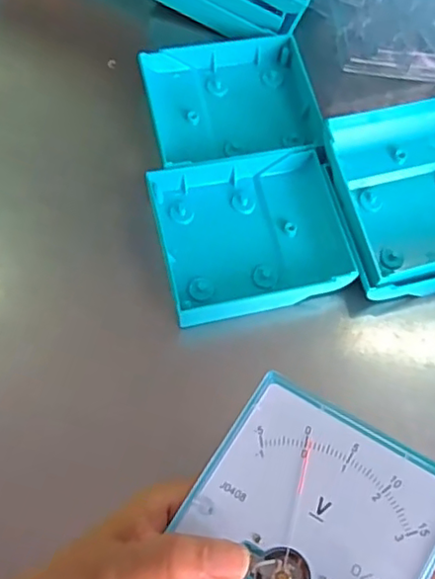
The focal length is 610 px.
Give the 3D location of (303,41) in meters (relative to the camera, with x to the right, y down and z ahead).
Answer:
(0.075, -0.207, 0.529)

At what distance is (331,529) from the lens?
0.789ft

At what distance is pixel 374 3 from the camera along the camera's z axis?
45.5cm

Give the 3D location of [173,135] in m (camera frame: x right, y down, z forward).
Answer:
(-0.027, -0.103, 0.430)

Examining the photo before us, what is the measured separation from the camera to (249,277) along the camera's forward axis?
1.300 feet

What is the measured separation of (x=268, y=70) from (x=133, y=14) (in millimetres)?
123

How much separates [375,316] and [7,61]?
31.7 centimetres

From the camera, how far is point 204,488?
0.833 ft

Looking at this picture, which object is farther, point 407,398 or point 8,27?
point 8,27

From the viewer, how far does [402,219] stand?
404 mm

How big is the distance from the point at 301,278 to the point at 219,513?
18.1 centimetres

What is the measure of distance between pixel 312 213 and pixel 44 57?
0.23 m

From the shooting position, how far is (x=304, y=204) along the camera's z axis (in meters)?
0.41

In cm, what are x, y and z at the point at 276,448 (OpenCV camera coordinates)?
(2.6, 6.9, 25.8)

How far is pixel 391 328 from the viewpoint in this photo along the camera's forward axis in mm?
387

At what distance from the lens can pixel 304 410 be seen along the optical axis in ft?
0.86

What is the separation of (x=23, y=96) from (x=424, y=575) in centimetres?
39.7

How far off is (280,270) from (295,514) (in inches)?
7.24

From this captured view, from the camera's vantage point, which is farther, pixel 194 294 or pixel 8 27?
pixel 8 27

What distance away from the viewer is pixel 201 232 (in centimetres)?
41.2
